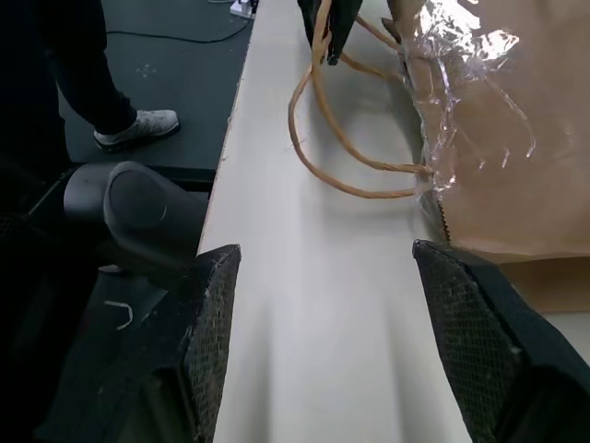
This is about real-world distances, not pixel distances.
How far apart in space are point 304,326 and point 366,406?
41 mm

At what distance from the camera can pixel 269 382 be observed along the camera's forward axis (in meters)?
0.149

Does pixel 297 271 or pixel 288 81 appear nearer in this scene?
pixel 297 271

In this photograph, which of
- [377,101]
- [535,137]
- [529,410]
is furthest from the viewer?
[377,101]

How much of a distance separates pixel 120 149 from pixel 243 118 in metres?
0.941

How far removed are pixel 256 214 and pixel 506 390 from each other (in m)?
0.148

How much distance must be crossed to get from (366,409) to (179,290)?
0.357 ft

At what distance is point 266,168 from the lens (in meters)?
0.210

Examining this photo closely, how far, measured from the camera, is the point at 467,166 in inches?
6.14

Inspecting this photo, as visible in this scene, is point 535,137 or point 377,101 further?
point 377,101

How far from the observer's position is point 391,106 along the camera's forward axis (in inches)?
9.51

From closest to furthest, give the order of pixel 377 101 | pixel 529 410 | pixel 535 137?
pixel 529 410, pixel 535 137, pixel 377 101

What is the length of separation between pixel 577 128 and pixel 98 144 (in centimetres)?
113.0

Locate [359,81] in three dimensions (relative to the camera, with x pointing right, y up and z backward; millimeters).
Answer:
(49, 98, -253)

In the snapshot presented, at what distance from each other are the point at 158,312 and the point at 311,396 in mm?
102

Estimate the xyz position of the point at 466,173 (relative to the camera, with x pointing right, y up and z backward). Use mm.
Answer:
(76, 21, -155)

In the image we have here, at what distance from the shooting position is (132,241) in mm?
336

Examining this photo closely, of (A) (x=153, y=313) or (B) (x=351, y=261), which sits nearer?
(A) (x=153, y=313)

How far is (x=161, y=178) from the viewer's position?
37.8 cm

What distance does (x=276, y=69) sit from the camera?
0.256 metres

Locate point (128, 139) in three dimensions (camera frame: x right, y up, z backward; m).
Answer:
(-0.459, 0.232, -1.022)

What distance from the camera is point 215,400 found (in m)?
0.074

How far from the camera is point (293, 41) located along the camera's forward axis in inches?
10.81
